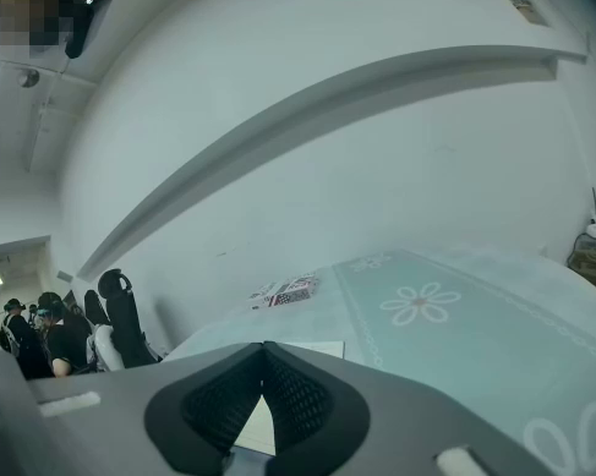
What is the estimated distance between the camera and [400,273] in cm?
49.9

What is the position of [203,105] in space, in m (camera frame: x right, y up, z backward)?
(-0.433, 0.667, -0.744)

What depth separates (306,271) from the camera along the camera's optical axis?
2.983ft

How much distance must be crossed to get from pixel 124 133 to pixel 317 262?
153.6 centimetres

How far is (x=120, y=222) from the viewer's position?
948 millimetres

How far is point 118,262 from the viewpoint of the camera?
1.217 meters

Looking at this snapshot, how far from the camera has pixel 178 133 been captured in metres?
0.787

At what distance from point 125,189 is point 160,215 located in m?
0.317

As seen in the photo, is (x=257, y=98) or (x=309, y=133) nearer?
(x=257, y=98)

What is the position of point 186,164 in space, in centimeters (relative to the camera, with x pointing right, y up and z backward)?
(-55.0, 38.9, -81.2)

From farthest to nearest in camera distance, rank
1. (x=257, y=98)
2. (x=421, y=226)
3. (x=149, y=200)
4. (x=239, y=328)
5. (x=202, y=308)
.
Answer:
(x=202, y=308), (x=149, y=200), (x=421, y=226), (x=257, y=98), (x=239, y=328)

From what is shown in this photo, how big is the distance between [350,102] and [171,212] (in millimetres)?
1185

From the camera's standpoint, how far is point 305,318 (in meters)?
0.445

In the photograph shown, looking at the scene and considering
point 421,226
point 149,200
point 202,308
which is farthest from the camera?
point 202,308

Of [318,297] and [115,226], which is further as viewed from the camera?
[115,226]

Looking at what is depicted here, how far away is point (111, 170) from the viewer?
3.031 feet

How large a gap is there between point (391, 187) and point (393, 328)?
2.223ft

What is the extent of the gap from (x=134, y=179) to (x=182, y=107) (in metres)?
0.551

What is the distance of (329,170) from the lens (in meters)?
0.840

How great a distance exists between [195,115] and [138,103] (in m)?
0.601

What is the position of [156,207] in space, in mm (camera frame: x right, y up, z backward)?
(-943, 230, -1026)

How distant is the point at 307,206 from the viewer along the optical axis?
876 mm

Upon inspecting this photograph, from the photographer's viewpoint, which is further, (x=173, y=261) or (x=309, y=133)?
(x=173, y=261)
